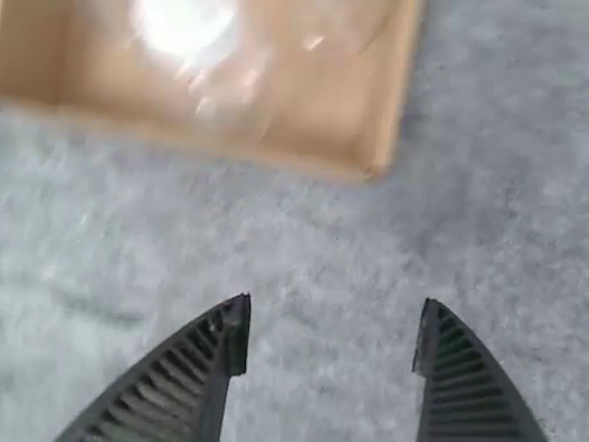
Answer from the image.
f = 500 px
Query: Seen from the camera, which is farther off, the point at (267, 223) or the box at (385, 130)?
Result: It's the point at (267, 223).
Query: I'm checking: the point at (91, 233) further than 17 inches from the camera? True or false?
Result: False
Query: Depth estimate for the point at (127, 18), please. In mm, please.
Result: About 244 millimetres.
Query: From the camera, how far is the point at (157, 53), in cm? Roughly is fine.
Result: That's 24 centimetres.
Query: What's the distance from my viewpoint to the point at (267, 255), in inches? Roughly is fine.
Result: The point at (267, 255) sits about 9 inches away.
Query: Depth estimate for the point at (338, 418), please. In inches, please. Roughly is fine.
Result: Roughly 9 inches from the viewpoint.
